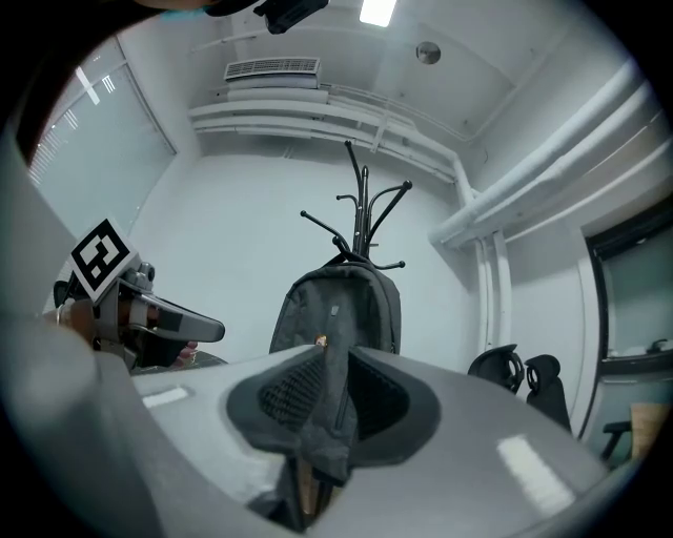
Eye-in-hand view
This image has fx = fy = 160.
Report the depth value at the spot at pixel (x=256, y=143). [feet] Reply in plain English. Answer: Looks like 4.7 feet.
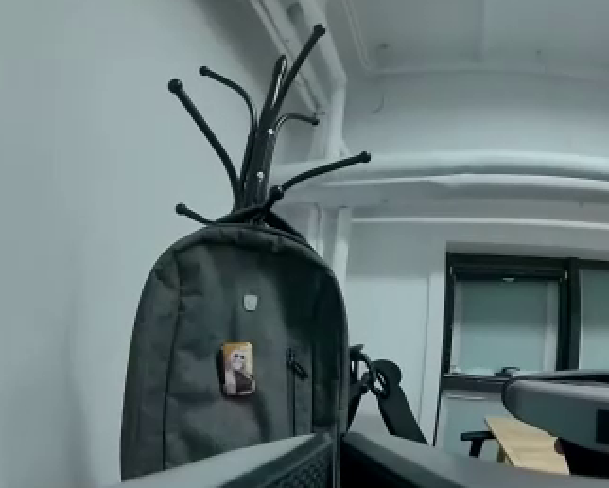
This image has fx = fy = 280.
Report the depth value at the spot at pixel (x=188, y=460). [feet] Reply in plain English. Answer: Looks like 0.9 feet.
